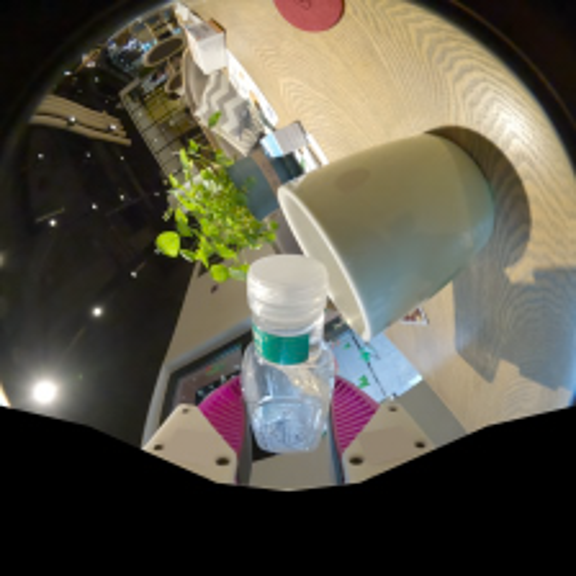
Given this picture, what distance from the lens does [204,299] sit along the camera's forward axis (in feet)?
9.054

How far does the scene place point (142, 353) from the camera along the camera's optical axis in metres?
2.313

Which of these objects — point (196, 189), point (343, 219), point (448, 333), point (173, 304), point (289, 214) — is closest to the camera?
point (343, 219)

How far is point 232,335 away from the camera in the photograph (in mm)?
1920

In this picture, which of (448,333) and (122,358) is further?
(122,358)

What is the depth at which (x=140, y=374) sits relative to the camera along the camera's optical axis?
206.0 cm

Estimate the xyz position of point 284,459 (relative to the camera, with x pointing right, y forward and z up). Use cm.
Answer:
(-1.8, 72.5, -70.9)

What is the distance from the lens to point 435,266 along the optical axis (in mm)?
75

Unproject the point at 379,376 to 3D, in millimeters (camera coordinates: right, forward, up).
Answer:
(476, 1045, -468)

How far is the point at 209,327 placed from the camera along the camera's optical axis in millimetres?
2079

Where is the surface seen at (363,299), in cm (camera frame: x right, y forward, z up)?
(2.4, 6.9, -0.4)

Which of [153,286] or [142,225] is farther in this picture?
[142,225]

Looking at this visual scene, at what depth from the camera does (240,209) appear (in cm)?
37.6

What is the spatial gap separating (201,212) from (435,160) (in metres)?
0.382

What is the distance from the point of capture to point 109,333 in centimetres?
206.4

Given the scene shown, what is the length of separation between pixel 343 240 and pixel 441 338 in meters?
0.223

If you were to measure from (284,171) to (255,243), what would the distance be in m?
0.148

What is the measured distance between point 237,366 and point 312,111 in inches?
66.56

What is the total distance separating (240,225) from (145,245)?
439.4 centimetres

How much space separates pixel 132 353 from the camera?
7.416ft

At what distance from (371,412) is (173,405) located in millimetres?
2060

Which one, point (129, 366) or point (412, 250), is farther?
point (129, 366)

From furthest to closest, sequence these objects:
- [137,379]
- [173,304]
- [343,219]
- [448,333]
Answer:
[173,304]
[137,379]
[448,333]
[343,219]
